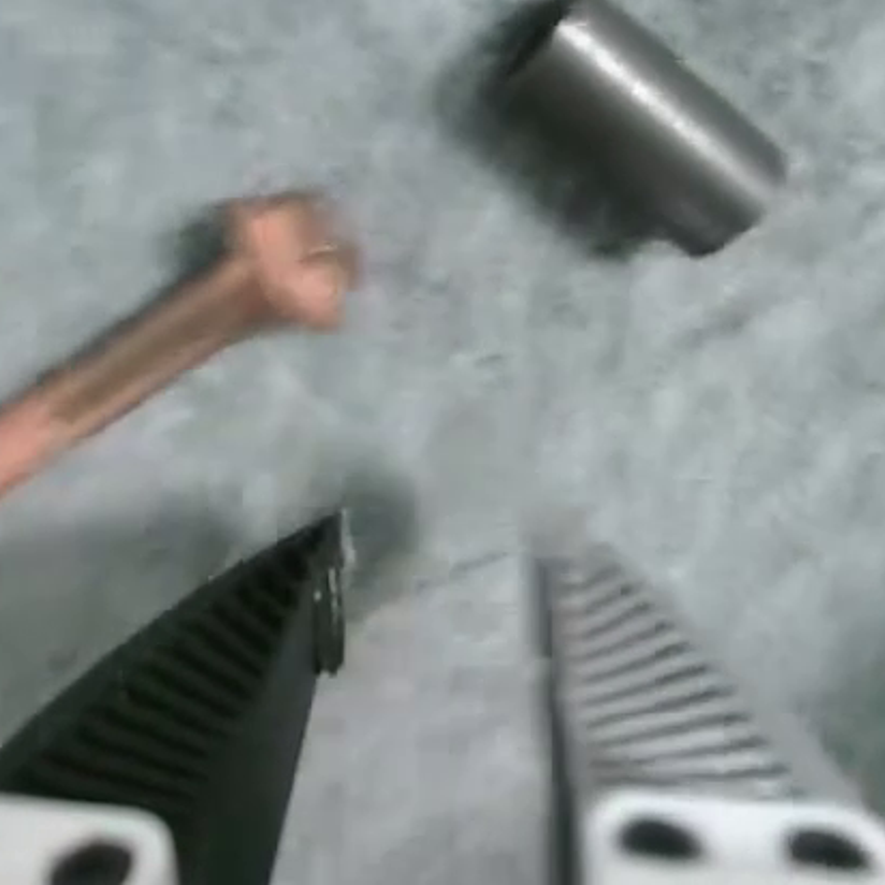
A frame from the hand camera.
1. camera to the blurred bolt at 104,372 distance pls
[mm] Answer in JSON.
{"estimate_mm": 128}
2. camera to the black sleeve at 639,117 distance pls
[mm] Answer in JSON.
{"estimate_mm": 114}
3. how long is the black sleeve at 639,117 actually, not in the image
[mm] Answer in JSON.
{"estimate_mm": 39}
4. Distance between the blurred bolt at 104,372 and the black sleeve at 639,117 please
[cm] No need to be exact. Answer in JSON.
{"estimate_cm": 7}
